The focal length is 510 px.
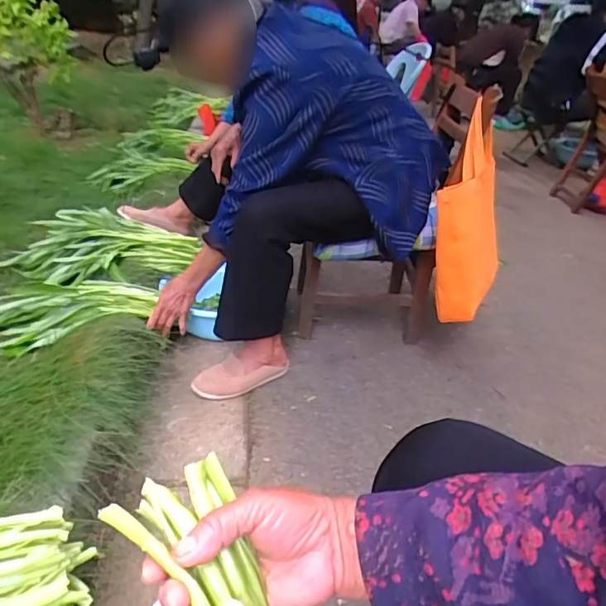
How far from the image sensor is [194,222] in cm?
162.3

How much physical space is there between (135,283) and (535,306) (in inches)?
47.67

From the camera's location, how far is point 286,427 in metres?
1.081

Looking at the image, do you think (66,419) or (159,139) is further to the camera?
(159,139)

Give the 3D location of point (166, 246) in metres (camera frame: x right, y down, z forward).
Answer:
(-0.369, -0.154, 1.384)

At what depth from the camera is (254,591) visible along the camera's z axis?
317mm

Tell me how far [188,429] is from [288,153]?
0.601 m

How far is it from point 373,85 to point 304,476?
30.64 inches

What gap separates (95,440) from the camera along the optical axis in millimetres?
839

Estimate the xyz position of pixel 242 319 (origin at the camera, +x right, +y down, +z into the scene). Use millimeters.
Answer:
(-129, 34, 1082)

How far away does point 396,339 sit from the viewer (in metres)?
1.391

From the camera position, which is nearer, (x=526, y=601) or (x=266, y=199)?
(x=526, y=601)

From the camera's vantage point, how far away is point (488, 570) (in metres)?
0.286

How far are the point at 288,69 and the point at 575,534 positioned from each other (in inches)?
36.17

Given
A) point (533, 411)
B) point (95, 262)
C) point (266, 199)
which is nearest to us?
point (266, 199)

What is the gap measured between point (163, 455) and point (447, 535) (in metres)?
0.802

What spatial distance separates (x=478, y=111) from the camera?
1.029m

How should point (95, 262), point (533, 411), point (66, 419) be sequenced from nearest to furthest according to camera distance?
point (66, 419)
point (533, 411)
point (95, 262)

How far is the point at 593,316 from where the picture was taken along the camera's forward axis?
5.167 feet

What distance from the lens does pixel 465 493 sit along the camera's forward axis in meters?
0.322

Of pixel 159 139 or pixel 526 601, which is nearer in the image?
pixel 526 601

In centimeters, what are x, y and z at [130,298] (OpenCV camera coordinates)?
(-40.6, -1.1, 119.9)

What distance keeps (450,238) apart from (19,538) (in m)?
0.889
